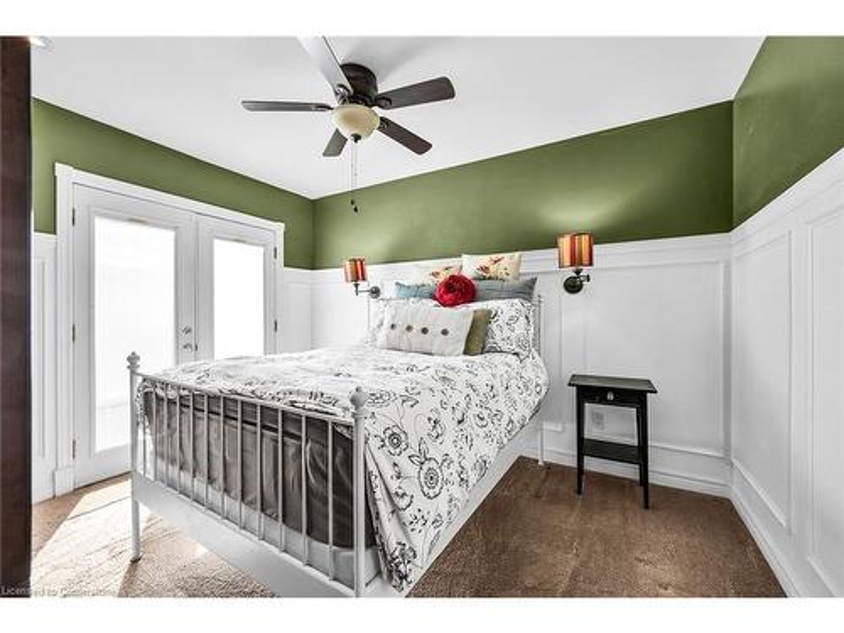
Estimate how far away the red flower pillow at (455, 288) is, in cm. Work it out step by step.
Edges: (434, 290), (476, 290)
True span ≈ 31.9 cm
Span in the image = 476 - 434 = 42 px
Focal length ≈ 360 px
Depth = focal length * true span / span in the image = 360 * 31.9 / 42 = 273.4 cm
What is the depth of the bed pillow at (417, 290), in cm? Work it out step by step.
Edges: (395, 290), (434, 291)
True span ≈ 33.9 cm
Span in the image = sqrt((434 - 395)^2 + (291 - 290)^2) = 39 px
Depth = focal length * true span / span in the image = 360 * 33.9 / 39 = 312.9 cm
